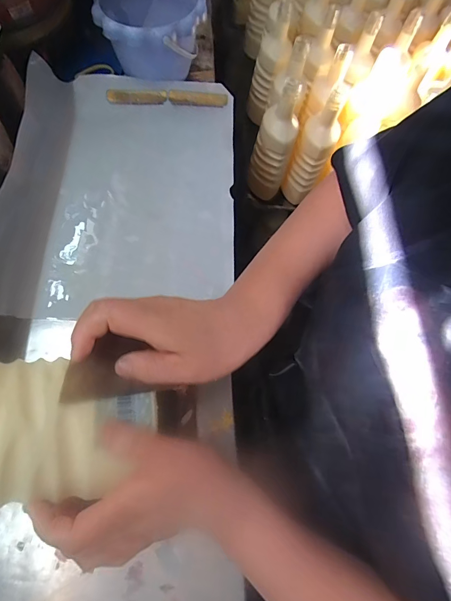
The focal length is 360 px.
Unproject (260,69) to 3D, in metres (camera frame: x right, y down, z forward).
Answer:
(0.076, -0.503, 0.746)

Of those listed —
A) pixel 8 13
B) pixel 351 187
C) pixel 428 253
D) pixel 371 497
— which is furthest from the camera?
pixel 8 13

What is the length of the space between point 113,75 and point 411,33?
611 mm

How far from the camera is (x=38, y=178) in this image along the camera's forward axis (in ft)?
1.621

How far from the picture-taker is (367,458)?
0.852 ft

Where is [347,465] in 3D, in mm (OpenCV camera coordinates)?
(89, 121, 276)

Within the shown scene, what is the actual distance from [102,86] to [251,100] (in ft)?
1.369

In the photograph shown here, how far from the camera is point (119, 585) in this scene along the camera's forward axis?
33.9 centimetres

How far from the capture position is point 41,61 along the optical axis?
48.4cm

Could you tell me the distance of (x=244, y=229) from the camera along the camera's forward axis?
1014 mm

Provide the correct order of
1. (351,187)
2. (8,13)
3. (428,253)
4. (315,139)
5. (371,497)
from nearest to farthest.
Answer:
(428,253), (371,497), (351,187), (8,13), (315,139)

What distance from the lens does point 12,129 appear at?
43.3cm

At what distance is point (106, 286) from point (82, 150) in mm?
234

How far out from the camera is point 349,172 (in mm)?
334

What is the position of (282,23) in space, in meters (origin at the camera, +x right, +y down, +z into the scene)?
(0.114, -0.561, 0.690)

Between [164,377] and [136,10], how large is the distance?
1.995 ft

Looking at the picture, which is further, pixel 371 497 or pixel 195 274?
pixel 195 274

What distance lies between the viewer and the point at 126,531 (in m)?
0.263

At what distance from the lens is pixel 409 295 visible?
23.1cm

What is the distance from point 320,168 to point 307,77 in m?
0.251

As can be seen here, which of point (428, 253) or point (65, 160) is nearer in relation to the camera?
point (428, 253)

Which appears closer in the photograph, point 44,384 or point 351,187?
point 44,384

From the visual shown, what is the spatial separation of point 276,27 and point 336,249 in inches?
25.26
